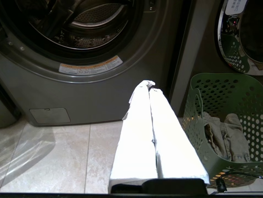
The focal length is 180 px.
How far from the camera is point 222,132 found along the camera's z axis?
731 millimetres

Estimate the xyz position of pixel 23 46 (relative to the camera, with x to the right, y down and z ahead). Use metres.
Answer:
(-0.352, -0.170, 0.577)

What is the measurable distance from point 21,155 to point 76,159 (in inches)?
9.57

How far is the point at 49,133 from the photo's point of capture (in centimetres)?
83.3

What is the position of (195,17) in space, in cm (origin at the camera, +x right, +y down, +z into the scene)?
(19.6, -25.0, 54.6)

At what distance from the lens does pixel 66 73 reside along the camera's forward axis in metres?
0.65

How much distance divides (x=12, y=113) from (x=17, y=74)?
30.4 cm

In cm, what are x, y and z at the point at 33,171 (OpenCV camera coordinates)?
(-40.2, 29.4, 71.9)

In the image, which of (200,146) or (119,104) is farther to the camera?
(119,104)

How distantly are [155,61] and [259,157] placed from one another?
499 mm

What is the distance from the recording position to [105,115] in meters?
0.82

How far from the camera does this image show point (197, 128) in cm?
58.1

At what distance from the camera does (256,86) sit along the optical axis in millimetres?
649

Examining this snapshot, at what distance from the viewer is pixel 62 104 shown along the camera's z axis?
739 millimetres

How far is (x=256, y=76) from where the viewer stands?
681mm

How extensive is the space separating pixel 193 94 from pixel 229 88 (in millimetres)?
214

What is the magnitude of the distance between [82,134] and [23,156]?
263 millimetres

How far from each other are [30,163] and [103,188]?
12.88 inches

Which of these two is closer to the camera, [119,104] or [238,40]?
[238,40]

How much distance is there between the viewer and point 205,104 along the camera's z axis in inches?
30.63
